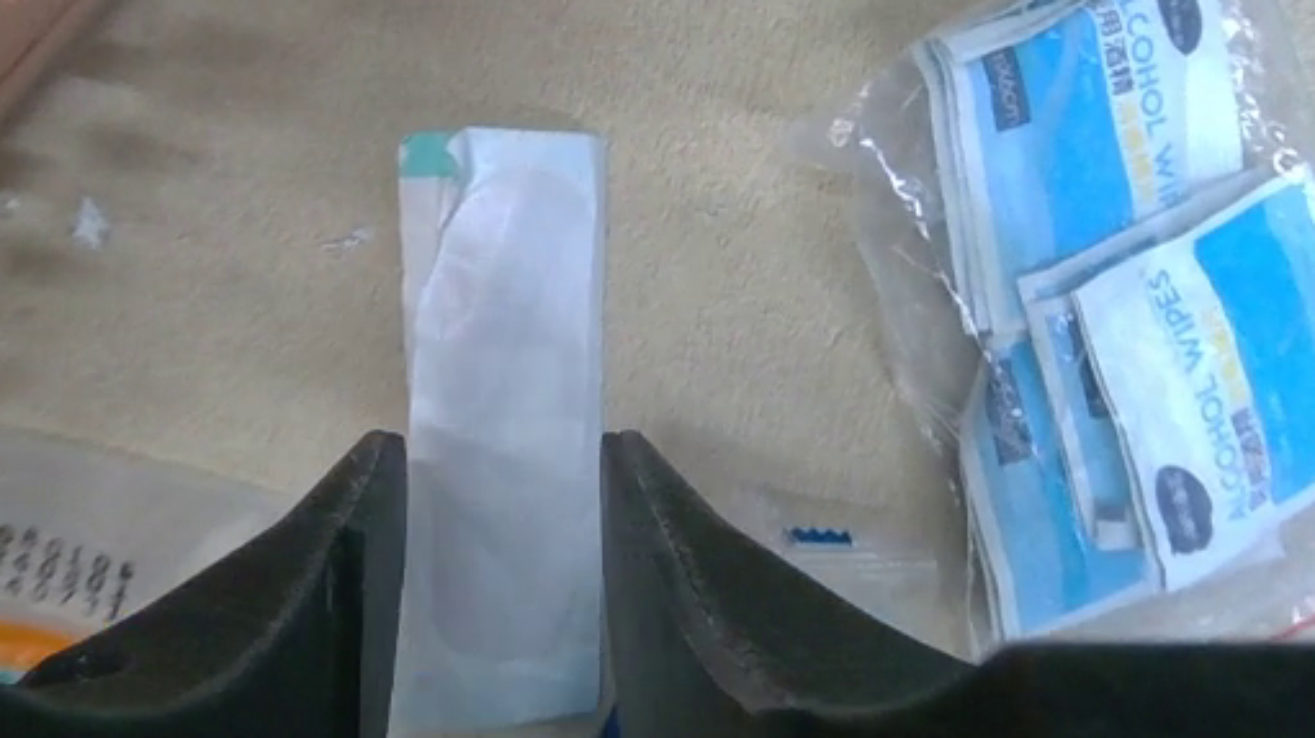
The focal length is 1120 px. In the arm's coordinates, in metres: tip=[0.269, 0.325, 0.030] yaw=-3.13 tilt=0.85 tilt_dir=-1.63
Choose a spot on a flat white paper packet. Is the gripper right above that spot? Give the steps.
Flat white paper packet: pixel (505, 348)
Going straight down, the gripper lands at: (496, 441)
Error right in the image ≈ 0.001 m
Error up in the image ≈ 0.013 m
Image right, in the arm's axes = (cos(yaw), sin(yaw)) = (cos(-3.13), sin(-3.13)) = (-1.000, -0.012)
Image up, in the arm's axes = (-sin(yaw), cos(yaw)) = (0.012, -1.000)
Move = error right × image right + error up × image up = 0.001 × (-1.000, -0.012) + 0.013 × (0.012, -1.000) = (-0.001, -0.013) m
New position = tip + move = (0.269, 0.325) + (-0.001, -0.013) = (0.268, 0.312) m
Distance to move = √((-0.001)² + (-0.013)²) = 0.013 m
Lined up (within 0.02 m)? 0.013 < 0.02, so yes
